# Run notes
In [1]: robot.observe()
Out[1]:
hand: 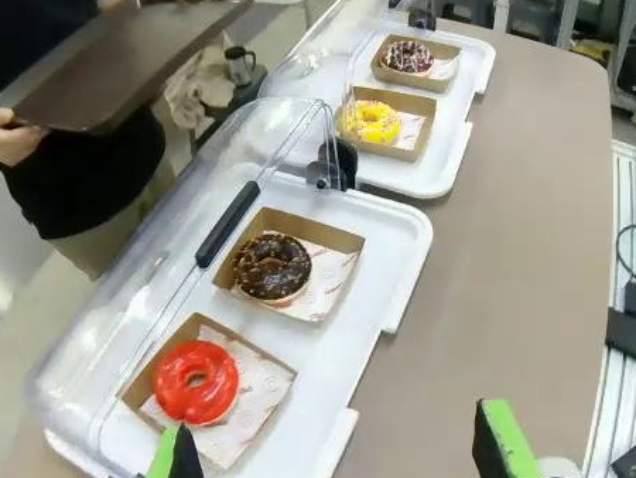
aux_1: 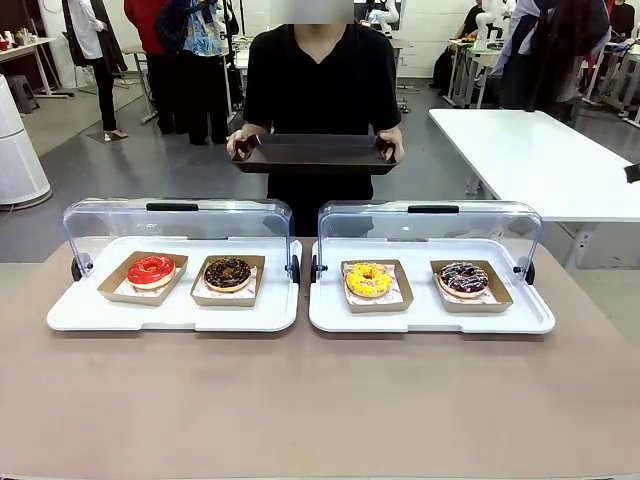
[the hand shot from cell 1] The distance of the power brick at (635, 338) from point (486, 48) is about 58.3 cm.
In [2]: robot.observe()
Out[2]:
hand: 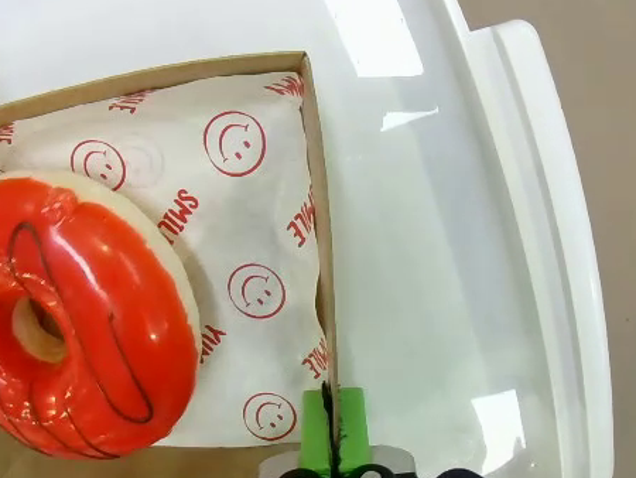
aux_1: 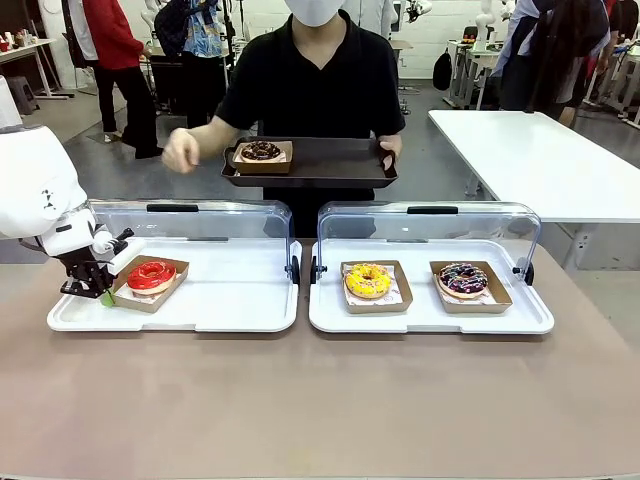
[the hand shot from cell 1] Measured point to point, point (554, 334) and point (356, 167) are 32.8 cm apart.
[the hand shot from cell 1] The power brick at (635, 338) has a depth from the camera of 67.7 cm.
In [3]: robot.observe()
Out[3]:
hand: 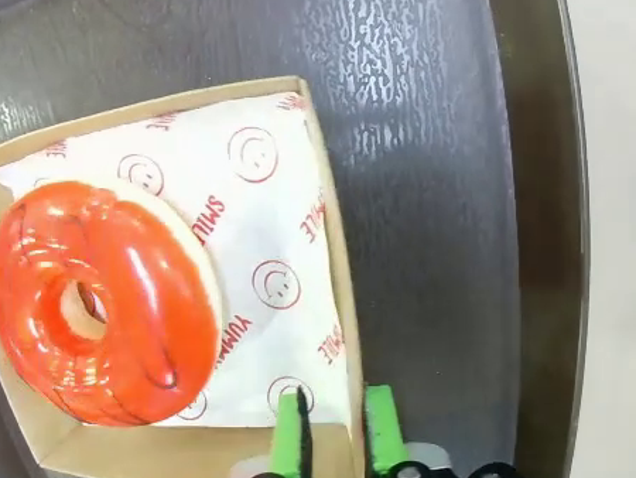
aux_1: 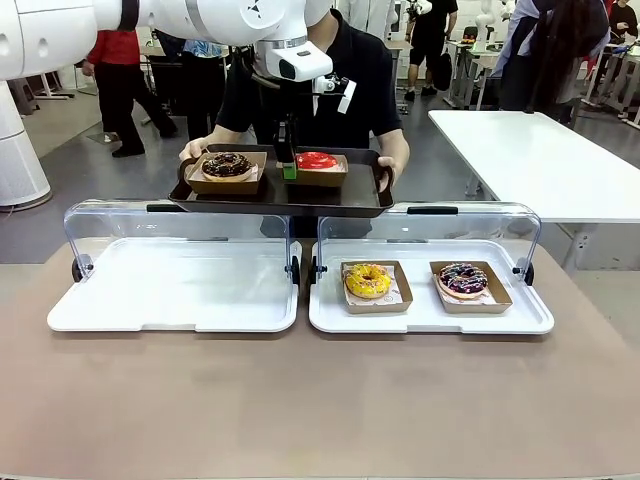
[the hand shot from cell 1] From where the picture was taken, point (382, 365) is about 54.1 cm away.
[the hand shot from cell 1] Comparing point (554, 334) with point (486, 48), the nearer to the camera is point (554, 334).
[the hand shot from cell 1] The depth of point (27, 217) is 86.1 cm.
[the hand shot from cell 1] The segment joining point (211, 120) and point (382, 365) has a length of 138.0 cm.
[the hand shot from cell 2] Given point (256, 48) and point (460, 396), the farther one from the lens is point (460, 396).
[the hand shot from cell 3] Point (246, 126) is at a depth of 14.3 cm.
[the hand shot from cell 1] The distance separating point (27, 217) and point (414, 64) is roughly 75.8 cm.
